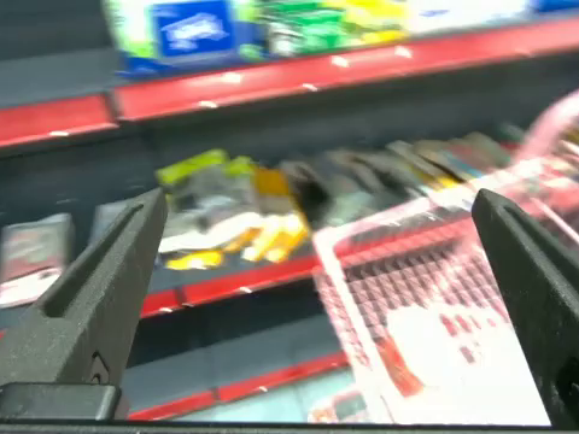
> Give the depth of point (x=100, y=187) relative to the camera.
93.6 cm
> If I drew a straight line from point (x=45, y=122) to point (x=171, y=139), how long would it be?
42.7 cm
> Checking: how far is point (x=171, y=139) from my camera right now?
90.5 cm
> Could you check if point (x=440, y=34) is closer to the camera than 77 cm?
Yes
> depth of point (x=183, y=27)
46.6 cm
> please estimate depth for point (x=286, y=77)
53.0 cm
